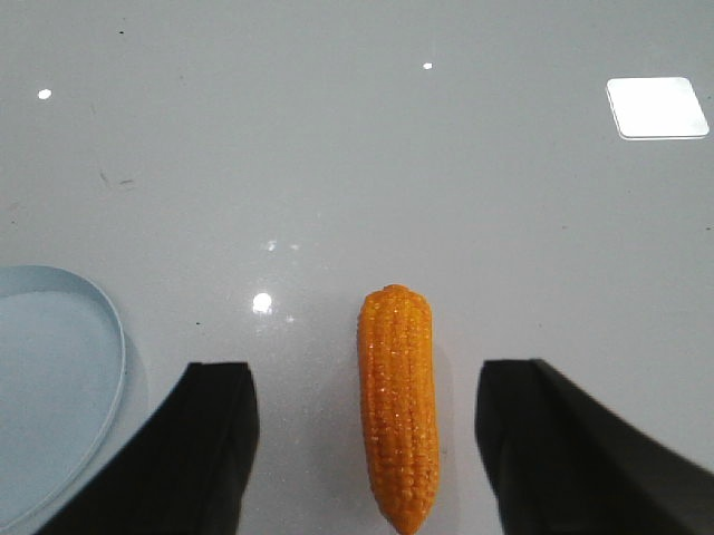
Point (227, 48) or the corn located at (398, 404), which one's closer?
corn located at (398, 404)
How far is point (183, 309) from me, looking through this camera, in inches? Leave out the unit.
15.4
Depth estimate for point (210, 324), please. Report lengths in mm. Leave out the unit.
382
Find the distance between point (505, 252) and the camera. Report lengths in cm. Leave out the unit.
39.8
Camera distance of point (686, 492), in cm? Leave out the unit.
6.9
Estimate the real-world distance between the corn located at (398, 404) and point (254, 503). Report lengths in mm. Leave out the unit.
102
